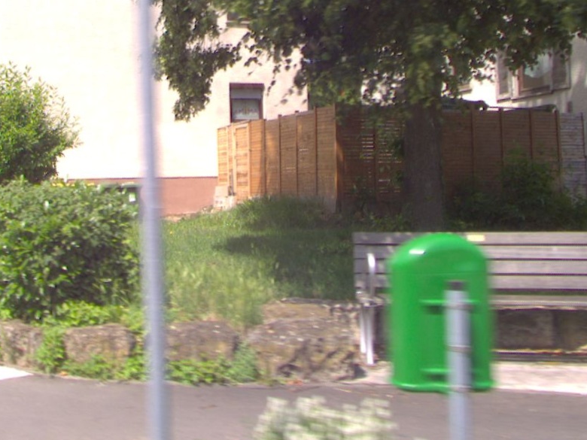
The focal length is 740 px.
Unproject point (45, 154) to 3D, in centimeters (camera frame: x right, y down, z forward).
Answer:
(-355, -89, 1018)

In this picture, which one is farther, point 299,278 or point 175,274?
point 299,278

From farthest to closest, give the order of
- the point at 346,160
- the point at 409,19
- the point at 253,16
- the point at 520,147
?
1. the point at 520,147
2. the point at 346,160
3. the point at 409,19
4. the point at 253,16

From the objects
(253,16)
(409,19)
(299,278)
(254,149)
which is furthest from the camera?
(254,149)

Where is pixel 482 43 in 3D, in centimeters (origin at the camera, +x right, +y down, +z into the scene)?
(194, -179, 816)

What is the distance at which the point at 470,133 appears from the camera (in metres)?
15.5

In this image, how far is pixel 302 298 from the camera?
24.1 ft

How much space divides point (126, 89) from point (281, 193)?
5.42 meters

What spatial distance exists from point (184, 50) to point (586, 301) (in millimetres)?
4757

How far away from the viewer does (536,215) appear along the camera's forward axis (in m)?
13.6

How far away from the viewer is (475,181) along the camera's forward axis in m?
14.9

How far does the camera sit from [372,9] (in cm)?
819

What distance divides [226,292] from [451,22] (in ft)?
10.3

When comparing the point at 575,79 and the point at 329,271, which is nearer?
the point at 329,271

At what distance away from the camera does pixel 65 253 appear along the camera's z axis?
18.6ft

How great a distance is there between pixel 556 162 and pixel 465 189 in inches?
105

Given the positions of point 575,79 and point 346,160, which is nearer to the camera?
point 346,160

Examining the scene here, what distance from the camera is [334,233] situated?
39.3ft

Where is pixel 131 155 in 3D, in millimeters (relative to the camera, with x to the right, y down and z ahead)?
(-4146, -1572, 18473)

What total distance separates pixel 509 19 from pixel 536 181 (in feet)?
21.8

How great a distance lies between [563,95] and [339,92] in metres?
13.3

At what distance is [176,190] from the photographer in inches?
747

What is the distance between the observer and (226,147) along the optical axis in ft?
61.8
